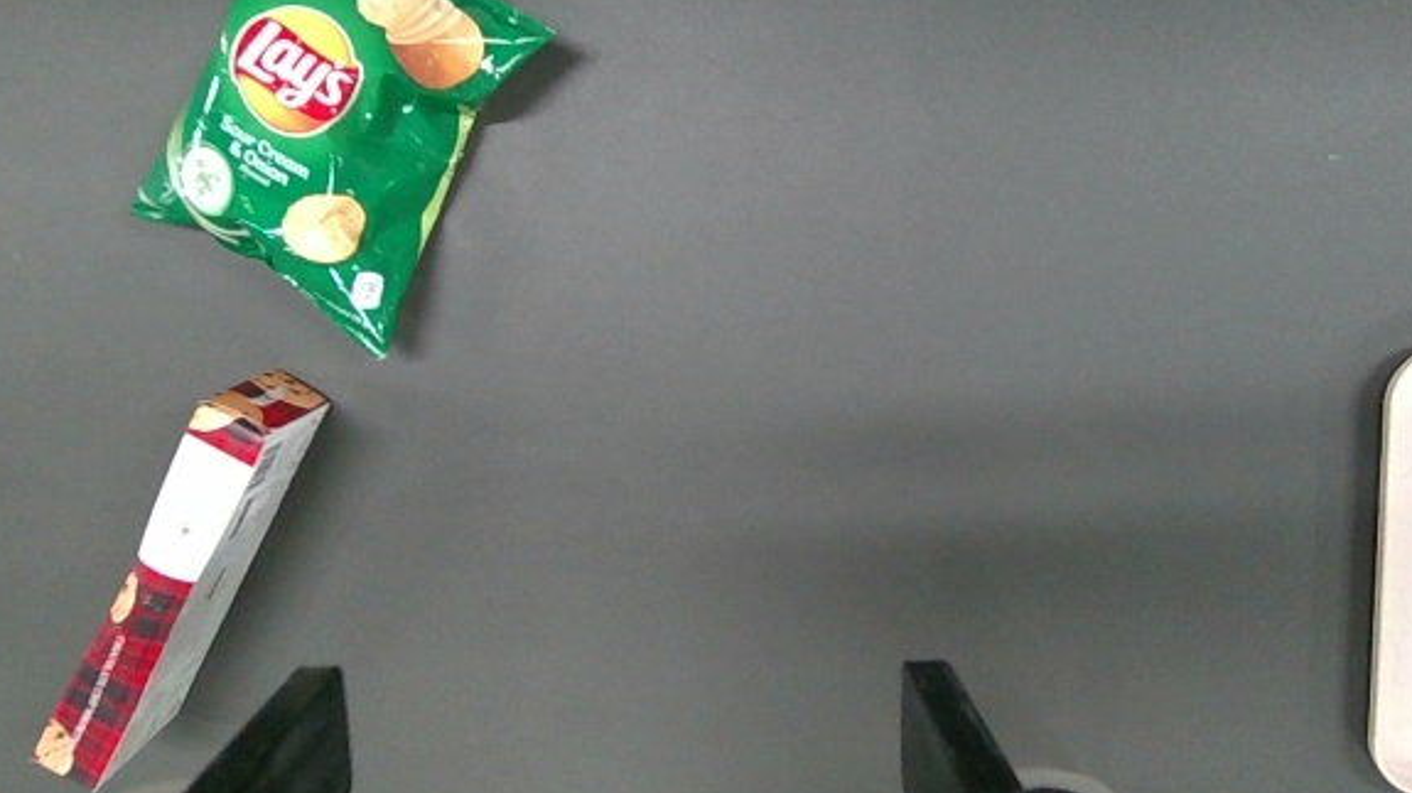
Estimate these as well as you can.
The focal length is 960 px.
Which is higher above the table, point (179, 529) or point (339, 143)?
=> Point (179, 529) is higher.
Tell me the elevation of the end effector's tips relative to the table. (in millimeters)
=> The drop is 389 millimetres.
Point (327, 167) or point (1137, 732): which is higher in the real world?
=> It's point (327, 167).
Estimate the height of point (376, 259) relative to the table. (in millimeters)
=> Its height is 43 millimetres.
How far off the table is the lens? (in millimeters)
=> The camera is at 540 millimetres.
